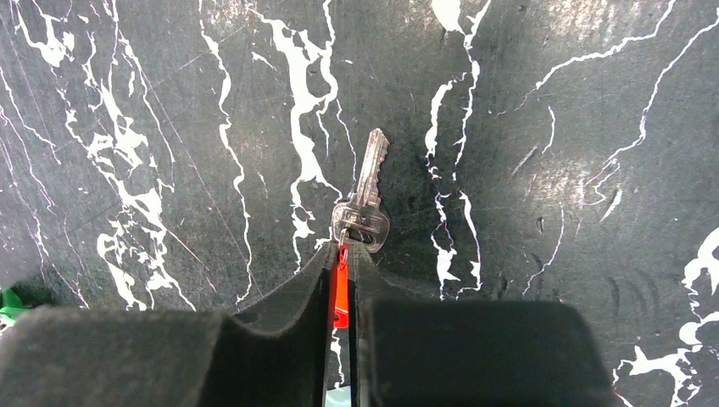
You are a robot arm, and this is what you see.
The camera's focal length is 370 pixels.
Query: Which one is farther, camera-wise: the point at (528, 30) or the point at (494, 202)? Answer in a sentence.
Result: Depth comparison of the point at (528, 30) and the point at (494, 202): the farther is the point at (494, 202).
Query: What is the true 3D distance from the point at (494, 202) to the point at (330, 41)? Answer in a sentence.
Result: Measured point to point, the point at (494, 202) and the point at (330, 41) are 8.4 centimeters apart.
Query: what is distance of the point at (563, 259) to the camera
Answer in a sentence.
Result: The z-distance from the camera to the point at (563, 259) is 13.7 centimeters.
Query: What is the depth value of the point at (330, 41)? Answer in a sentence.
Result: The z-distance from the camera to the point at (330, 41) is 13.2 centimeters.
Query: When you look at this picture and think about how far things are from the camera, which would you say is nearer, the point at (127, 198) or the point at (224, 159)? Answer in a sentence.
Result: Between the point at (127, 198) and the point at (224, 159), the one closer to the camera is the point at (224, 159).
Query: depth from camera for the point at (130, 63)
Answer in a sentence.
Result: From the viewpoint of this photo, the point at (130, 63) is 16.1 centimeters away.
Query: Quick check: how far is the point at (130, 63) from the point at (563, 259)? Answer in a sentence.
Result: The real-world distance between the point at (130, 63) and the point at (563, 259) is approximately 19.8 centimeters.
